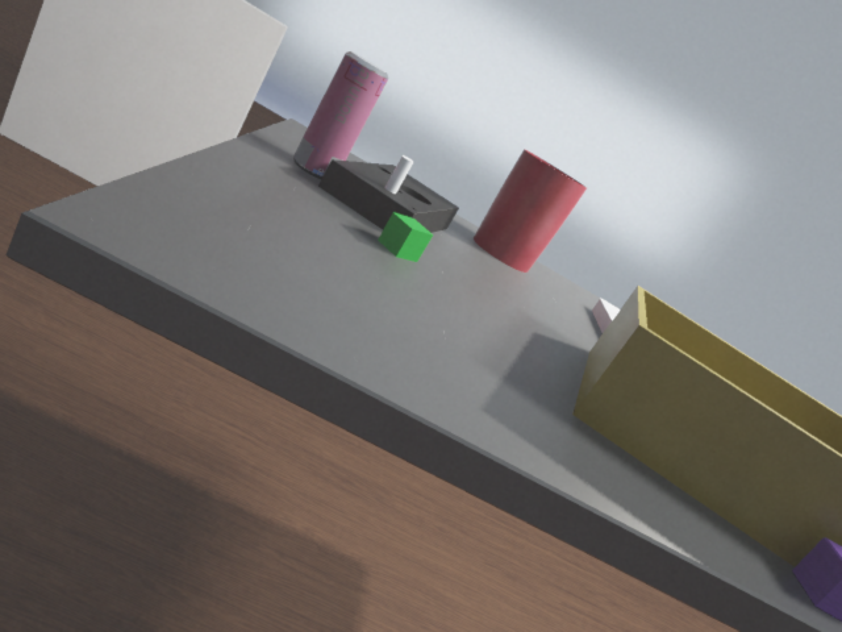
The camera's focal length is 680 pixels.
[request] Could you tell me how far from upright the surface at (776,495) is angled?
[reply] 0 deg
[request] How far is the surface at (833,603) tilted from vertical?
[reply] 0 deg
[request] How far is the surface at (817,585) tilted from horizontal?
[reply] 90 deg
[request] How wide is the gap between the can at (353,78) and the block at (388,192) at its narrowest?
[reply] 0.006 m
